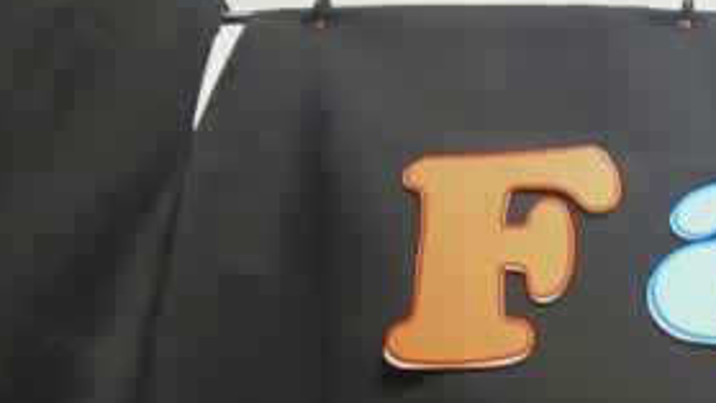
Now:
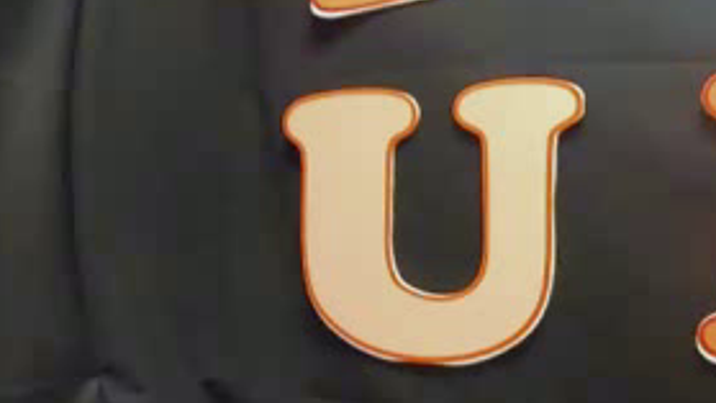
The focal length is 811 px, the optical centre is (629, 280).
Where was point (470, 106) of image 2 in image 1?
out of view
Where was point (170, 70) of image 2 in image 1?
[243, 371]
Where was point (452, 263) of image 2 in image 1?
out of view
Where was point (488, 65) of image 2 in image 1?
out of view
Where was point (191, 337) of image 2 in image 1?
out of view
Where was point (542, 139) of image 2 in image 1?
out of view
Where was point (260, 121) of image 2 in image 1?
out of view
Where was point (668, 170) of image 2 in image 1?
out of view
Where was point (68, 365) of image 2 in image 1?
out of view
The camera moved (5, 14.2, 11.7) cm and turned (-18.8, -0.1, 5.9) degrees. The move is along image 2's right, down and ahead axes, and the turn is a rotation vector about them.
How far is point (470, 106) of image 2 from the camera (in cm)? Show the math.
Match in image 1: out of view, so can't triangulate
Depth by eye ≈ 73.0 cm
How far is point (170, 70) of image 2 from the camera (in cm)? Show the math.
Match in image 1: (243, 371)
Lens distortion: too large to triangulate
Depth by eye ≈ 77.8 cm
